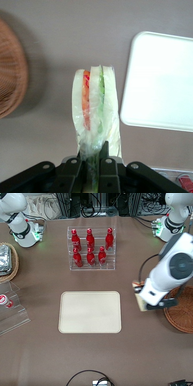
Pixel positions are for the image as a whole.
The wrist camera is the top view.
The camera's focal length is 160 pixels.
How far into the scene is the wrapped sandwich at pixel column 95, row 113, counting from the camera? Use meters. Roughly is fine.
0.15 m
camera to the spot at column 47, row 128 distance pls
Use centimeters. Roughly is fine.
49 cm
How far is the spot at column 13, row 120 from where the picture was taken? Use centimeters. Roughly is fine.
49 cm
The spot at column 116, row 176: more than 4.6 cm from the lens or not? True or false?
true
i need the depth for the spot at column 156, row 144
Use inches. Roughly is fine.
19 in
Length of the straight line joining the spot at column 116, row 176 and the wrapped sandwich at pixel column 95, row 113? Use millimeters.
65 mm
